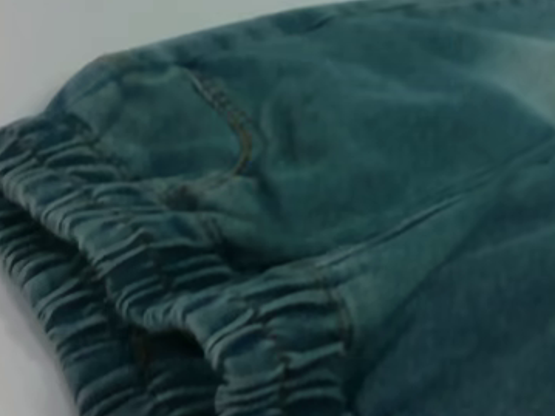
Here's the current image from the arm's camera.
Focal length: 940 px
Relative to the camera, the point at (245, 223) is deeper than the point at (314, 410) by 64 millimetres.
The distance from the point at (464, 373) to the waist seen at (161, 327) is 86 millimetres.
The point at (464, 373) is at a depth of 263 millimetres.
For the point at (506, 276) versus the waist seen at (161, 327), closer to the camera is the waist seen at (161, 327).
Seen from the camera, the point at (257, 398) lies at a depth of 225 millimetres.
In the comparison between the point at (422, 195) and the point at (252, 409), the closer to the camera is the point at (252, 409).
The distance of the point at (257, 398) from the point at (252, 409) is about 3 millimetres.
